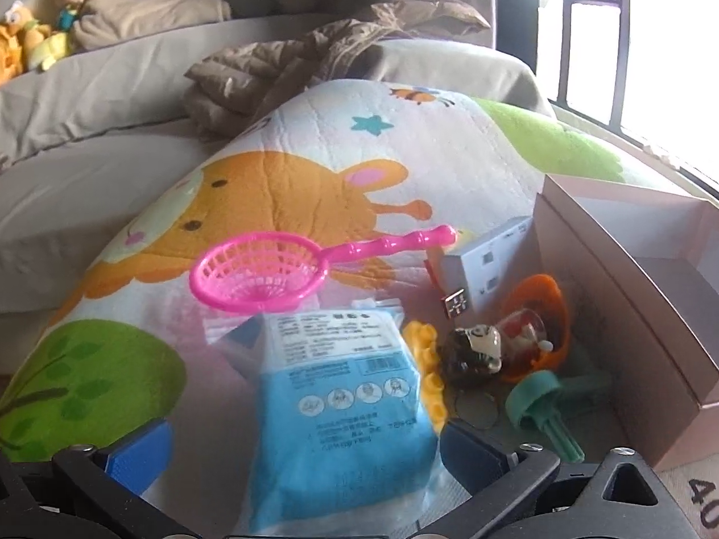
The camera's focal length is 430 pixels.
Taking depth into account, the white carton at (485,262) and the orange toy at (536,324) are 48 mm apart.
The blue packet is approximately 59 mm in width.
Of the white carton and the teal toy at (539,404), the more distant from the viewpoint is the white carton.
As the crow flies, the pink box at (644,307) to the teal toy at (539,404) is 72 mm.
